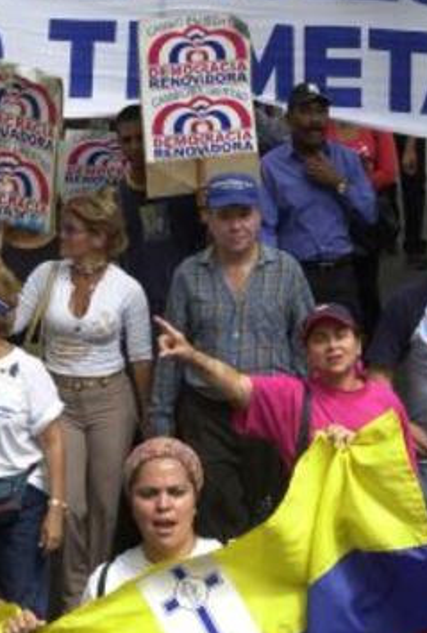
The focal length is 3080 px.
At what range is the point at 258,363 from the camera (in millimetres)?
10064

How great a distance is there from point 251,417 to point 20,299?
68.6 inches

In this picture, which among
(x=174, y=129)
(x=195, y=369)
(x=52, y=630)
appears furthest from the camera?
(x=174, y=129)

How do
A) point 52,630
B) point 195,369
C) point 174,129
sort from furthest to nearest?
point 174,129
point 195,369
point 52,630

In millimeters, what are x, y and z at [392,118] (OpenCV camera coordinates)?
(731, -807, 12606)

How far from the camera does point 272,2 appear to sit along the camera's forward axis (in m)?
12.7

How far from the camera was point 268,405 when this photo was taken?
30.1 feet

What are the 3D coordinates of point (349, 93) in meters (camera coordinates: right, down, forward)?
(0.56, -0.91, 12.66)

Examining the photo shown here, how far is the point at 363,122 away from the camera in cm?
1268

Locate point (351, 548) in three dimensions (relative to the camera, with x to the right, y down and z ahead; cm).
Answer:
(33, 55, 737)

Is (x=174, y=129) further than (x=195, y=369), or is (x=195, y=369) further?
(x=174, y=129)

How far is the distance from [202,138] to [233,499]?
6.29ft

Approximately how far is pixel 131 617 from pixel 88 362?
3657 millimetres

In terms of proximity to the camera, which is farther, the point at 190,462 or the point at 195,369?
the point at 195,369

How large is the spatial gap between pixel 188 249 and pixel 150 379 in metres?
1.17

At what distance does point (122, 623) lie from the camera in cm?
700

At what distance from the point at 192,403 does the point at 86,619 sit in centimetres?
335

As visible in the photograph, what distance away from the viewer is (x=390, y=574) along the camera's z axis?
7.42 m

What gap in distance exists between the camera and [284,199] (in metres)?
12.5

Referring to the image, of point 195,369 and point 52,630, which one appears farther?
point 195,369

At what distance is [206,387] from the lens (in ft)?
33.3

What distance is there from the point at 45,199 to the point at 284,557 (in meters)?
4.82

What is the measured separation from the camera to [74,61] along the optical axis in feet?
41.6
